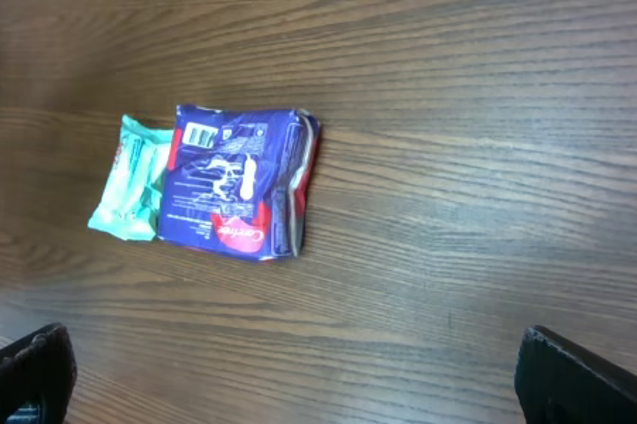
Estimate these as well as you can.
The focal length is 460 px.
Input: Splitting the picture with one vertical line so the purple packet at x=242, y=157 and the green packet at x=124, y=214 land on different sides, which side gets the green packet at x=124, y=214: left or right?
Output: left
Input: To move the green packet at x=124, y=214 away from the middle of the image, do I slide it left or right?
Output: left
